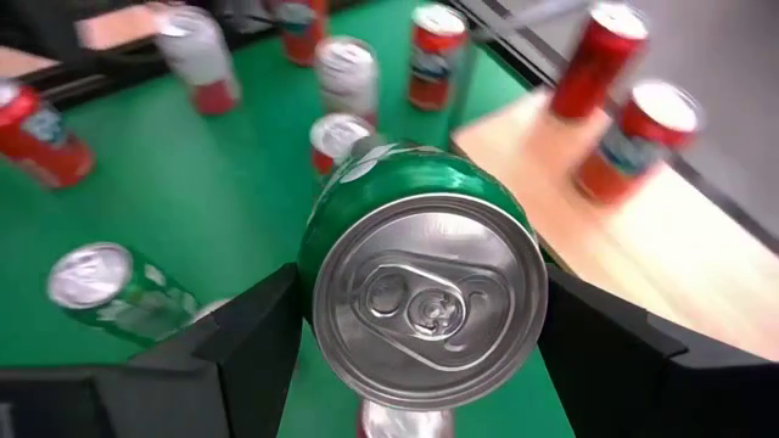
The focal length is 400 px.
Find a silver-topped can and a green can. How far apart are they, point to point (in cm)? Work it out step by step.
Silver-topped can: pixel (345, 62), depth ≈ 41.9 cm
Green can: pixel (110, 286), depth ≈ 29.1 cm
Offset in the image plane ≈ 26.8 cm
Depth offset = 41.9 − 29.1 = 12.8 cm
Total distance = √(offset in the image plane² + depth offset²) = √(26.8² + 12.8²) = 29.7 cm
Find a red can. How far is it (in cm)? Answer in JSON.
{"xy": [615, 34], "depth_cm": 38.8}
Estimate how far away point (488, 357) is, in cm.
9.2
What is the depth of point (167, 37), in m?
0.44
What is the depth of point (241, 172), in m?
0.49
